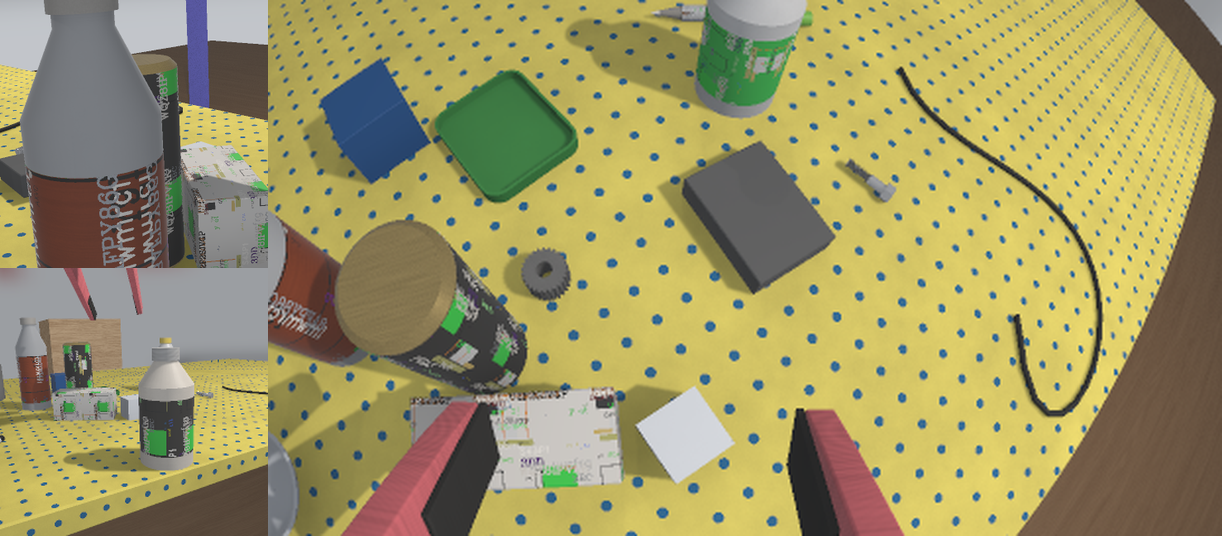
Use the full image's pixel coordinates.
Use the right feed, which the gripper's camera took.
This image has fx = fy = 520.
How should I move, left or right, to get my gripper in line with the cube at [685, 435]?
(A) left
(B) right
B
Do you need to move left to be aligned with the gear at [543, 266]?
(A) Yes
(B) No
A
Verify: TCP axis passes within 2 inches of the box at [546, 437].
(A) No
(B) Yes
A
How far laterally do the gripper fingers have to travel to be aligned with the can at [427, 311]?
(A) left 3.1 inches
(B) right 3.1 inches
A
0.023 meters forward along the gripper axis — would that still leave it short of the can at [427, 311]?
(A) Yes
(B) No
A
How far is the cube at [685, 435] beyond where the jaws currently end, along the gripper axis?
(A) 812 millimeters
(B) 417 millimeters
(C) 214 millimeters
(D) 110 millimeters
D
